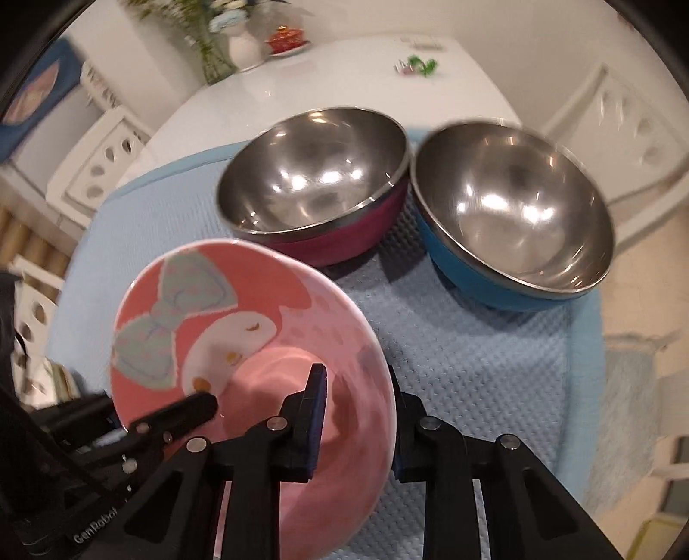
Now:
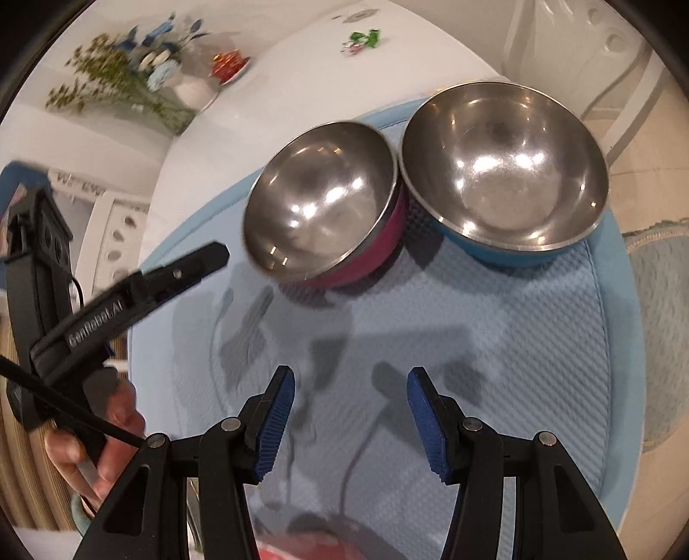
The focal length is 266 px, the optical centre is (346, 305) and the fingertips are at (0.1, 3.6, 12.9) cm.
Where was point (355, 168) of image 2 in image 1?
[361, 160]
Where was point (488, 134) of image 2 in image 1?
[505, 175]
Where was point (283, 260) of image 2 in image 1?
[247, 215]
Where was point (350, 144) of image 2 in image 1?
[367, 136]
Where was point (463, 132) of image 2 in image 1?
[483, 163]
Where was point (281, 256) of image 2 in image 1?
[247, 211]
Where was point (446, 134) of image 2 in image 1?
[466, 158]
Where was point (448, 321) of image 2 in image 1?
[400, 342]
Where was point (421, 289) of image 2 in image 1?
[380, 303]
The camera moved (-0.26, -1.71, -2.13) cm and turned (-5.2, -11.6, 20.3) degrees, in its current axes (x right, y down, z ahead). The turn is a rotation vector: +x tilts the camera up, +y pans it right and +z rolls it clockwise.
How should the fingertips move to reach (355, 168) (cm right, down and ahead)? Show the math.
Same point in image 1: (361, 160)
Lens distortion: large, but it mostly cancels out here
With the camera's turn undone = (361, 160) rotated by (5.2, 11.6, -20.3) degrees = (357, 120)
Disparity in y = 120 - 168 = -48 px
Pixels from centre = 120 - 305 = -185 px
Depth = (focal length · move down - pixels from centre · move ahead) / disparity = (266 · (-1.71) - (-185) · (-2.13)) / (-48) = (-454.86 - 394.05) / (-48) = -848.91 / (-48) = 17.7 cm
Right of the camera ≈ 0.6 cm
Down from the camera ≈ -10.1 cm
From the fingertips = (right, down, depth) - fingertips = (0.6, -10.1, 17.7) - (0.1, 3.6, 12.9) = (0.5, -13.7, 4.8) cm
Between the fingers? no
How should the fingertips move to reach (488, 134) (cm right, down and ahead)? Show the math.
Same point in image 1: (505, 175)
Lens distortion: large, but it mostly cancels out here
With the camera's turn undone = (505, 175) rotated by (5.2, 11.6, -20.3) degrees = (526, 53)
Disparity in y = 53 - 134 = -81 px
Pixels from centre = 53 - 305 = -252 px
Depth = (focal length · move down - pixels from centre · move ahead) / disparity = (266 · (-1.71) - (-252) · (-2.13)) / (-81) = (-454.86 - 536.76) / (-81) = -991.62 / (-81) = 12.2 cm
Right of the camera ≈ 8.8 cm
Down from the camera ≈ -10.6 cm
From the fingertips = (right, down, depth) - fingertips = (8.8, -10.6, 12.2) - (0.1, 3.6, 12.9) = (8.7, -14.2, -0.7) cm
Between the fingers? no
